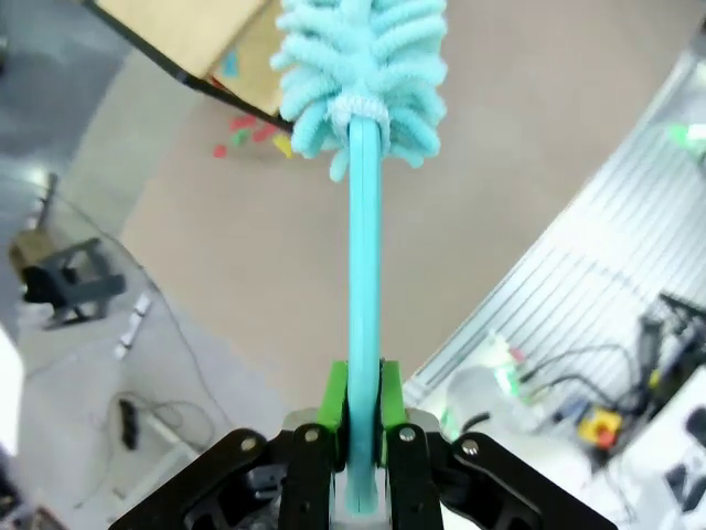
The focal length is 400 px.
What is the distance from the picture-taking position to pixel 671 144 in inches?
25.25

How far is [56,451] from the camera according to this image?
7.214 feet

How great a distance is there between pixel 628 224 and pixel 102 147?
7.207ft

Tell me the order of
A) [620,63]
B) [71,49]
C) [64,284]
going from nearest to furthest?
1. [620,63]
2. [64,284]
3. [71,49]

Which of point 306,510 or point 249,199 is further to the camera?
point 249,199

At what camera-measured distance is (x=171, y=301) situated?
1.749 m

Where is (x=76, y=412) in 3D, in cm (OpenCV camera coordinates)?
(-184.0, 91.5, 204.7)

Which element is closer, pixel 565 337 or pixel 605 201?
pixel 605 201

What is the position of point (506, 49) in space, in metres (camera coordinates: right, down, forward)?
(0.240, -0.359, 0.547)

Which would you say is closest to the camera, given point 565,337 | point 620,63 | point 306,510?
point 306,510

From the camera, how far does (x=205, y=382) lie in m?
1.790

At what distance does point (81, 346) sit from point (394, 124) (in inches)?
97.23

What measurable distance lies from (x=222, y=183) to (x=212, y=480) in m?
0.637

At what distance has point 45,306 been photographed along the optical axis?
4.253 ft

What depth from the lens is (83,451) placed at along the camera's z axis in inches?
83.02

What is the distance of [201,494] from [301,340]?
61.1 centimetres

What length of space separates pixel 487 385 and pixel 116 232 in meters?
1.837

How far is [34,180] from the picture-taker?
1.806m

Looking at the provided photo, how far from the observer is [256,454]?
0.323ft

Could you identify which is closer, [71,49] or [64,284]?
[64,284]

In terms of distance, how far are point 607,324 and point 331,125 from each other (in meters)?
0.822

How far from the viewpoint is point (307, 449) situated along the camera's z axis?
10.0 centimetres

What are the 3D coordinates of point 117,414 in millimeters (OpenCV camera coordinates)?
(-1416, 837, 1958)
